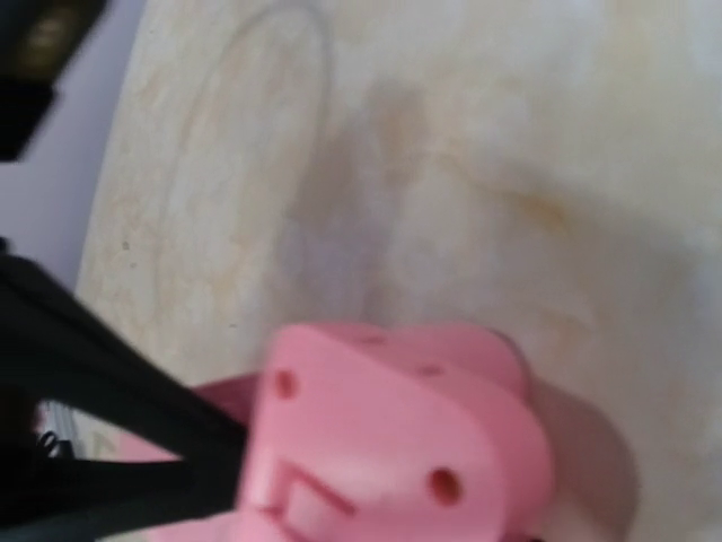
A string stretched from pixel (181, 17) to pixel (582, 514) would measure 346 mm.
Along the camera's viewing axis, pixel (320, 422) is 95 mm out.
The depth of pixel (283, 178) is 207 mm.
From the lens, pixel (582, 514) is about 104 mm away.
In terms of distance to the camera, between pixel (314, 351) and pixel (181, 17) the larger belongs to pixel (181, 17).
Pixel (680, 127) lies at roughly 95 mm from the camera.
In camera coordinates, pixel (421, 85) has a depth of 152 mm.
